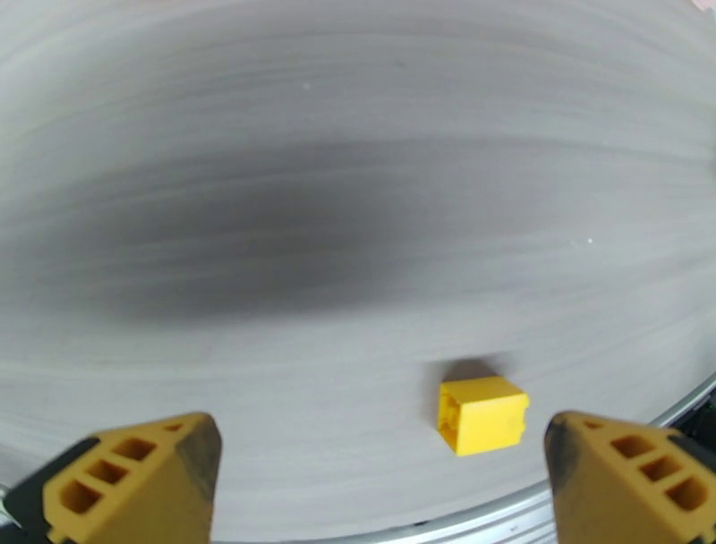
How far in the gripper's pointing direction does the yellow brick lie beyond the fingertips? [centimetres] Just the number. 6.0
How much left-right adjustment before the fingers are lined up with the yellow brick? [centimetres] 5.2 to the right
